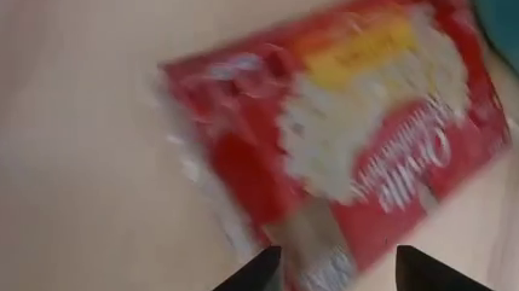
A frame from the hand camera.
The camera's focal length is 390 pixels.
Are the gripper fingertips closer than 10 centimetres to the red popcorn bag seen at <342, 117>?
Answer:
yes
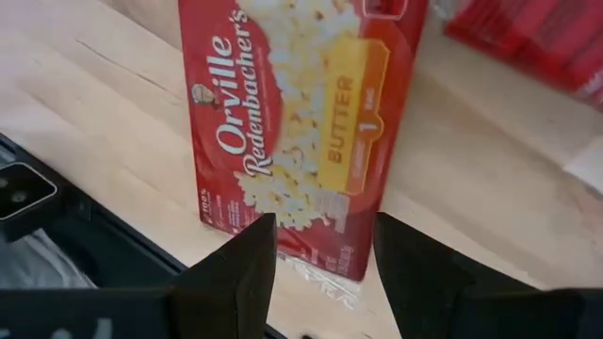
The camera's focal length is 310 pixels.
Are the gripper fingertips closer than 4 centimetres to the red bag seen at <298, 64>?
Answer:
no
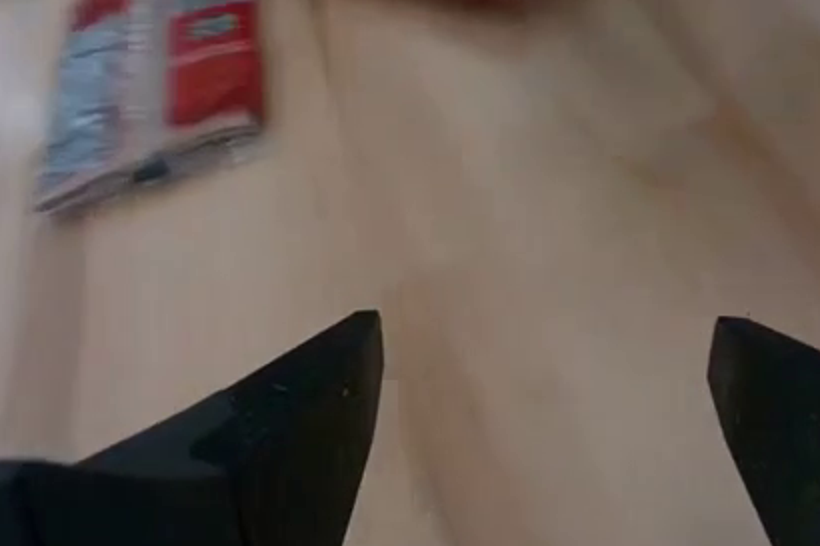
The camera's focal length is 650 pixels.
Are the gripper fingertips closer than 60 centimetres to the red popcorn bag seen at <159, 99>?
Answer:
yes
